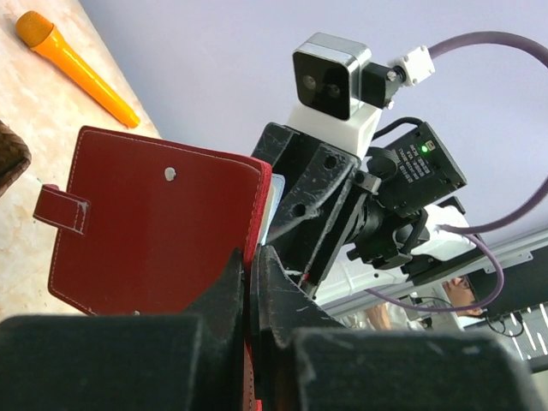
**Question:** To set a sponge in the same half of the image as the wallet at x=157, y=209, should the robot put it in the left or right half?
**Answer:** Left.

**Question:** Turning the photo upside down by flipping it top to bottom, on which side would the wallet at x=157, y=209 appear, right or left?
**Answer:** Left.

